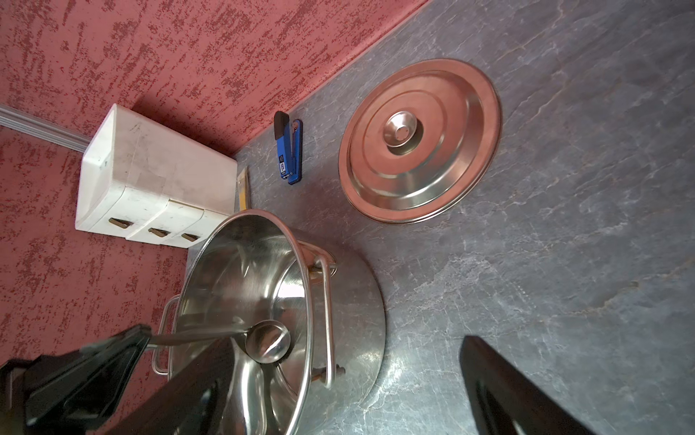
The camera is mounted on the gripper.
Query: Relative to the gripper's current aim, how far over and up or down is the lid near 418,145?
Result: You point straight at the lid near 418,145 after moving 10.9 centimeters right and 0.9 centimeters up.
Query: depth from camera for the steel stockpot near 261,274
Result: The camera depth at the steel stockpot is 44.4 centimeters.
Query: Must the jaws be moved left so they line up with the steel stockpot?
Result: Yes
Query: Along the gripper's forward direction, how far do the fingertips have left to the lid near 418,145?
Result: Projected onto the approach axis, the distance from the fingertips to the lid near 418,145 comes to 30.4 centimeters.
